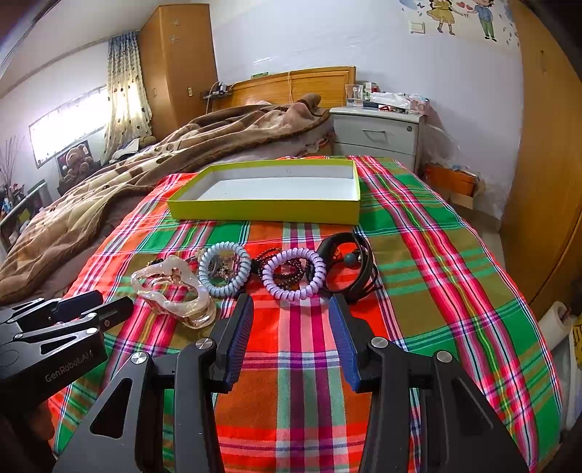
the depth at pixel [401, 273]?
19.6 cm
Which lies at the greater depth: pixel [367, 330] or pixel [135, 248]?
pixel [135, 248]
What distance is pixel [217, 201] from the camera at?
27.9 cm
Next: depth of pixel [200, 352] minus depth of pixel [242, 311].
-3.0 cm
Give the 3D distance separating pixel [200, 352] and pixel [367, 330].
6.7 cm
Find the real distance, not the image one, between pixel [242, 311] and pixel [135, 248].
26.2 cm
